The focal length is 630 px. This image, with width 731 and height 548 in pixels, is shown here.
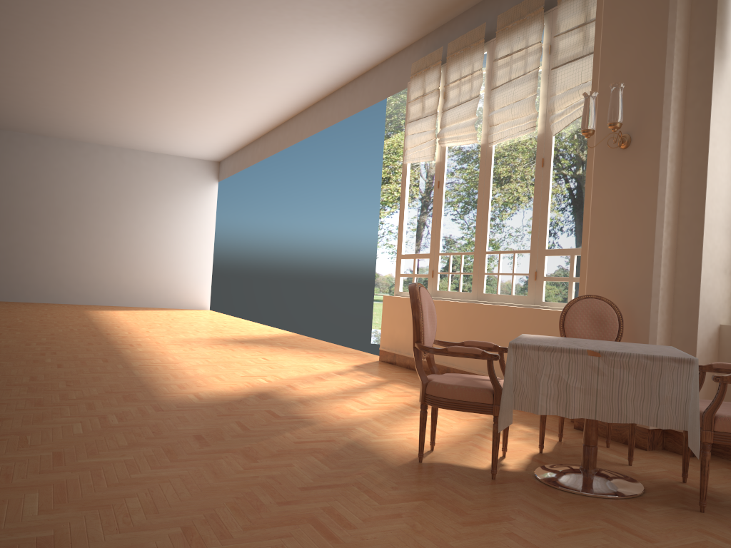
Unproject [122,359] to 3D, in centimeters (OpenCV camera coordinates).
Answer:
(-245, 78, 639)

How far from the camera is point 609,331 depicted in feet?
12.9

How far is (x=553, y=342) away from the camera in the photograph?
3087 millimetres

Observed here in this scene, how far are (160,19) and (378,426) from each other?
6.13m

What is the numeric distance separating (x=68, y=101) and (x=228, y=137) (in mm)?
3318

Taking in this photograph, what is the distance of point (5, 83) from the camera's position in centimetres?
1098

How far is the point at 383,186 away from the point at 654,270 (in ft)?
34.3

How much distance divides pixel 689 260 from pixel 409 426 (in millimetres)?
2012

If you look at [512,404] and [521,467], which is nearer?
[512,404]

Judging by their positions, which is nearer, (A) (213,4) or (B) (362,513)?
(B) (362,513)

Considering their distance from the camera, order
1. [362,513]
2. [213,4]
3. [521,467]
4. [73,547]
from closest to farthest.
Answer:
[73,547]
[362,513]
[521,467]
[213,4]

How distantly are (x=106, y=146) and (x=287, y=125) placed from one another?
6.14m

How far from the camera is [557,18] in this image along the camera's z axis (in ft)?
18.0

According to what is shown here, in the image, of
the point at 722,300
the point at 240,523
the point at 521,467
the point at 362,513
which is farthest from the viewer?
the point at 722,300

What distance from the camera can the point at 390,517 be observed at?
245cm

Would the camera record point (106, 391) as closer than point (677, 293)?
No

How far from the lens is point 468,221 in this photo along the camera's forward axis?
6530mm

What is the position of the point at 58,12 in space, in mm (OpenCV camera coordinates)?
(-3763, -3298, 7752)

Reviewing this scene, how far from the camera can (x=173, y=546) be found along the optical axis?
6.78 ft

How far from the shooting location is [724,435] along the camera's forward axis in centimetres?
273

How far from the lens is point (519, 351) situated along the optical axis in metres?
2.87

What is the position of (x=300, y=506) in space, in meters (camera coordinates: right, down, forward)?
(-0.26, 0.89, 2.51)

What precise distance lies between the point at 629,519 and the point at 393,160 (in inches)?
471
